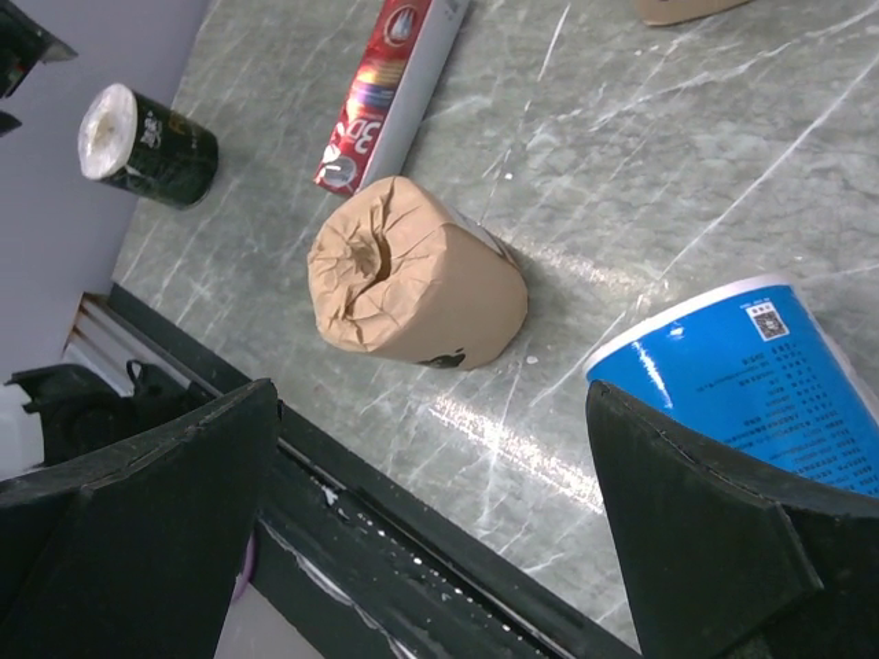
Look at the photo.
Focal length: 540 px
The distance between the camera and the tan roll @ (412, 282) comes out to 29.8cm.
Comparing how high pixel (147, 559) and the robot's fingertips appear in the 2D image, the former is lower.
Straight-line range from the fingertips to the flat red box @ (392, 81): 36.3cm.
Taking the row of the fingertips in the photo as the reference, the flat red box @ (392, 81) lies above it.
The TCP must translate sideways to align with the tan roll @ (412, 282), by 1.6cm to the left.
